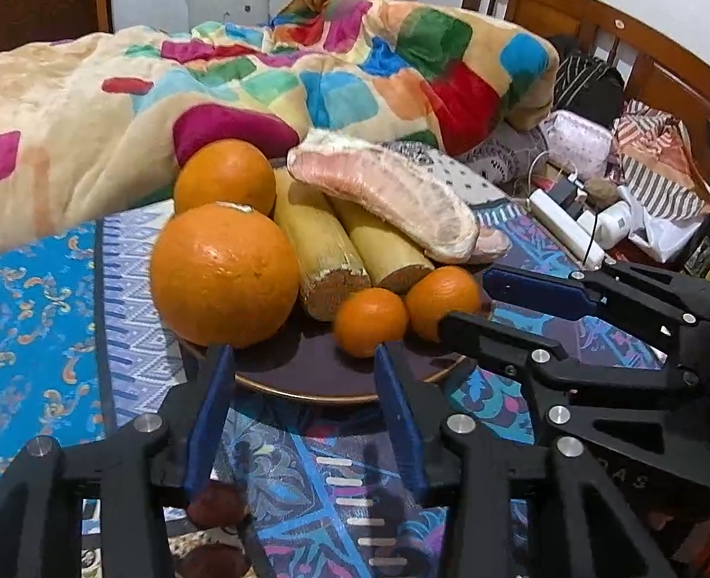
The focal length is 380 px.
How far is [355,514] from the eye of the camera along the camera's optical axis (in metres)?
0.136

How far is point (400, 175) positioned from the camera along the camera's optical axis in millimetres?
201

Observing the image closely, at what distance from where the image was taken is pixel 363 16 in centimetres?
66.7

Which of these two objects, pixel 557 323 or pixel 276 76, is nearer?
pixel 557 323

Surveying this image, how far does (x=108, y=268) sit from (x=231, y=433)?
13.2cm

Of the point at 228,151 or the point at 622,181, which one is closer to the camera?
the point at 228,151

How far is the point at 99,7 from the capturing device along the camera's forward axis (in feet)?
3.560

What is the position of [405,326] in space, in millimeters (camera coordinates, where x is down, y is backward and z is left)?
(17, -170, -23)

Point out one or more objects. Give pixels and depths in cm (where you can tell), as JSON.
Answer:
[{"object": "dark round plate", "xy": [305, 360], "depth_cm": 17.2}, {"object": "rumpled colourful blanket", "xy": [206, 104], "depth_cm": 36.4}, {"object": "wooden headboard", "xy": [614, 36]}]

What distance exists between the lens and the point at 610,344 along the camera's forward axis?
0.708 ft

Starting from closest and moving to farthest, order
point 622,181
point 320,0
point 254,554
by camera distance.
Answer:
point 254,554, point 622,181, point 320,0

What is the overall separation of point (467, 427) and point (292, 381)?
0.304 feet

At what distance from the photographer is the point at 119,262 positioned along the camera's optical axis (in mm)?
202

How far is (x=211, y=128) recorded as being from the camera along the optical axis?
14.06 inches

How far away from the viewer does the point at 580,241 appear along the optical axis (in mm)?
577

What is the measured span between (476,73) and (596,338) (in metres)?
0.510

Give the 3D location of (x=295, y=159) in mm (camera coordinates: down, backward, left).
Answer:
(-70, -196, 31)

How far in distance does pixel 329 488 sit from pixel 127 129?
0.415 meters
